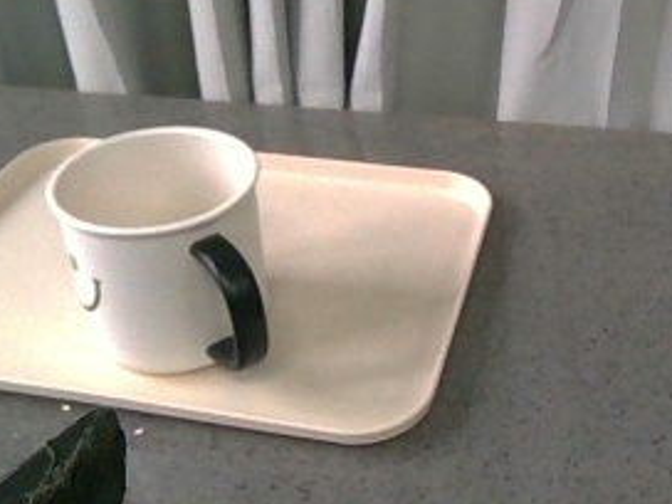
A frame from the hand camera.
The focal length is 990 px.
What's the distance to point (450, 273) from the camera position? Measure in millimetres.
I'd say 535 mm.

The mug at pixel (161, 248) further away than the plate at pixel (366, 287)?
no

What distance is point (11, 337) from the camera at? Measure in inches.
I'd estimate 20 in.

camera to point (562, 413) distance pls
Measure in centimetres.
Around 44 cm.

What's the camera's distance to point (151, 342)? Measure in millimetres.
Point (151, 342) sits about 467 mm away.

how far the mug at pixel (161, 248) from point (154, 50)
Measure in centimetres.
Close to 36 cm.

